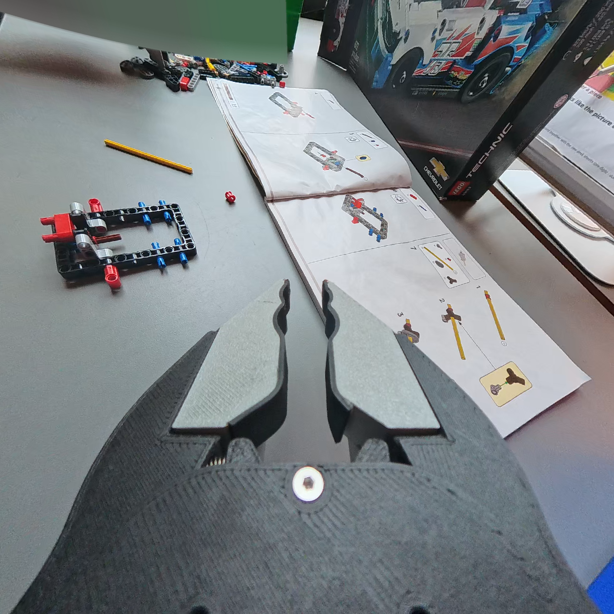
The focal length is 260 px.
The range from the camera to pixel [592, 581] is 15.2 cm.
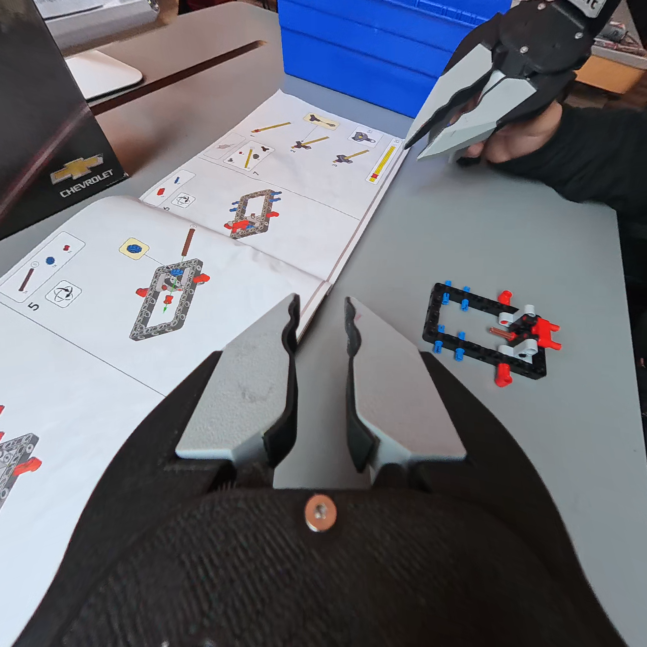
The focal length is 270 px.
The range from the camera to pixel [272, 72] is 41.3 cm.
